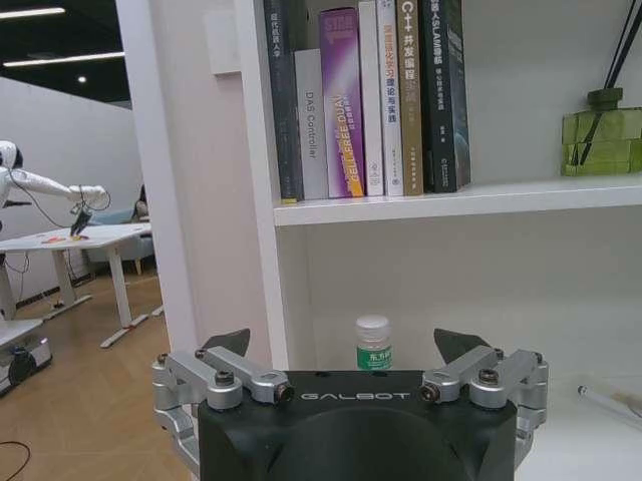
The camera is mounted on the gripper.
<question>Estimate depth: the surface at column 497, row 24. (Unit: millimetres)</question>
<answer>Around 562 mm</answer>
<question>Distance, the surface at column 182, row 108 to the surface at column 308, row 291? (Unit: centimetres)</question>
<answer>Around 35.7 cm</answer>
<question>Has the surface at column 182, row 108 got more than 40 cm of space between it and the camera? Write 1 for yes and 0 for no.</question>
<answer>1</answer>
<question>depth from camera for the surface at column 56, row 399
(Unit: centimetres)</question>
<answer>Around 211.6 cm</answer>
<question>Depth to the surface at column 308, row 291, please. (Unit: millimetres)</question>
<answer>Around 648 mm</answer>
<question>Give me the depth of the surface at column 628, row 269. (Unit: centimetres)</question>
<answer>Around 62.2 cm</answer>
